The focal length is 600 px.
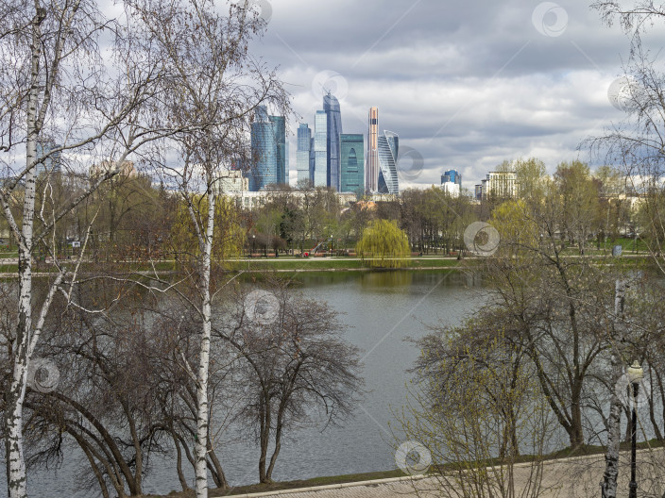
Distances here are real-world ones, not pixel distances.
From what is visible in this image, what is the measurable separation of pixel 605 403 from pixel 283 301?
1112 cm

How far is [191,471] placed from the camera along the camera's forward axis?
17.3m

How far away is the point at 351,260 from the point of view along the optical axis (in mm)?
70905

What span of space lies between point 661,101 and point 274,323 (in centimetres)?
1062

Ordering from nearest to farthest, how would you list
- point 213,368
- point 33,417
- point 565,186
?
point 33,417 < point 213,368 < point 565,186

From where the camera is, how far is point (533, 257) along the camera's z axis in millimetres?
18525

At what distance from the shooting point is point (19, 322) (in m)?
6.81

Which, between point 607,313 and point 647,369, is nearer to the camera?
point 607,313

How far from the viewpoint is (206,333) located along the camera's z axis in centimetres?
861

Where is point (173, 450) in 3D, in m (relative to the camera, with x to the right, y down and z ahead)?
(-4.89, 6.19, 18.40)

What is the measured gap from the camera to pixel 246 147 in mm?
8329

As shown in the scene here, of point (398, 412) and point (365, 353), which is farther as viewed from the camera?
point (365, 353)

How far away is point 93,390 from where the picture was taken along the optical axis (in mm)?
13747

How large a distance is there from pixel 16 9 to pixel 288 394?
11166 mm

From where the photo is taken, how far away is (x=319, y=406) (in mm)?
19012

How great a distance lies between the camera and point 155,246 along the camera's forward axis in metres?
16.2

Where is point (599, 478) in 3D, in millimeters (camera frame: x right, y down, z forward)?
(6542, 5644, 14997)

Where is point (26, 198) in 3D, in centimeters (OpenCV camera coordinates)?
(-357, -59, 696)

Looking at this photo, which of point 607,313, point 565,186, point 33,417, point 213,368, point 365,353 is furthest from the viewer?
point 565,186

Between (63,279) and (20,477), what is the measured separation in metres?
2.75

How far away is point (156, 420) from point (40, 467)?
14.9 feet

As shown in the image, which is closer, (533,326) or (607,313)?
(607,313)

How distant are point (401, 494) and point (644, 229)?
25.4 feet
